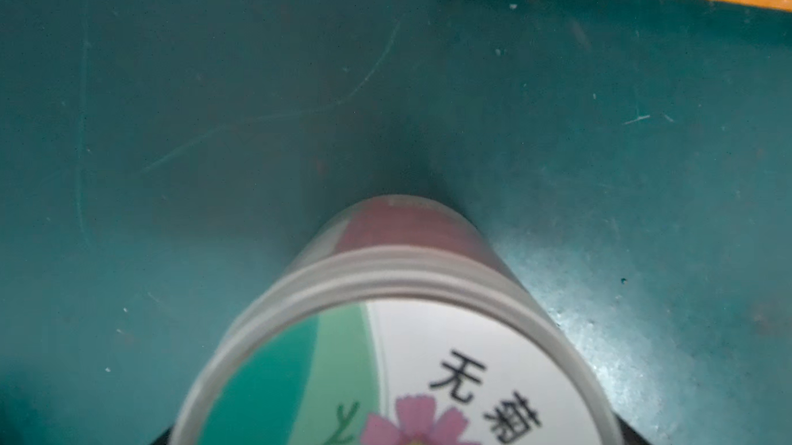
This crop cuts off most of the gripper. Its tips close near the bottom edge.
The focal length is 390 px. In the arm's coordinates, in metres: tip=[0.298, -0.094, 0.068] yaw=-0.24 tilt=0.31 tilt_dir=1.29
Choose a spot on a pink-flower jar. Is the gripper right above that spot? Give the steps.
Pink-flower jar: at (396, 426)
Spot straight below the gripper: (403, 427)
Error right in the image ≈ -0.002 m
Error up in the image ≈ 0.020 m
Image right, in the arm's axes = (cos(yaw), sin(yaw)) = (cos(-0.24), sin(-0.24)) = (0.971, -0.238)
Image up, in the arm's axes = (-sin(yaw), cos(yaw)) = (0.238, 0.971)
Move = error right × image right + error up × image up = -0.002 × (0.971, -0.238) + 0.020 × (0.238, 0.971) = (0.003, 0.020) m
Target = tip + move = (0.298, -0.094) + (0.003, 0.020) = (0.301, -0.074) m
Distance to move = √(0.003² + 0.020²) = 0.02022 m
Lined up (within 0.02 m)? 0.02022 ≥ 0.02, so no
